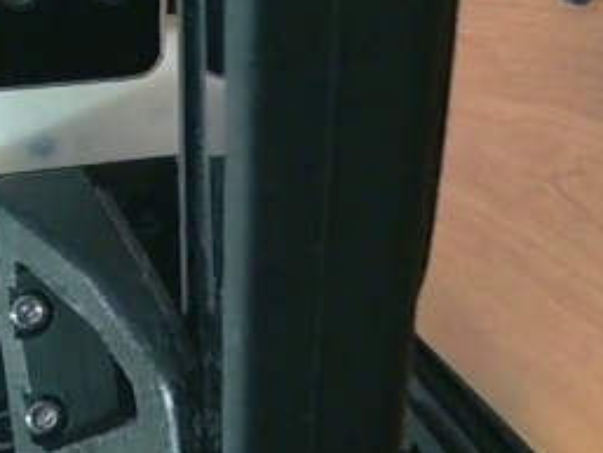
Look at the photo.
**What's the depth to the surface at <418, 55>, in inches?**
about 2.2 inches

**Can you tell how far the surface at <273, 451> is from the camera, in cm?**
about 6.7 centimetres

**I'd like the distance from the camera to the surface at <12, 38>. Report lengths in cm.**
about 18.3 centimetres

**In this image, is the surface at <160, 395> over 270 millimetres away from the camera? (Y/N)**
N

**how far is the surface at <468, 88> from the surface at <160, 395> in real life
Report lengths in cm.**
about 45.7 centimetres

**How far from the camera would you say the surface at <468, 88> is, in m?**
about 0.557 metres

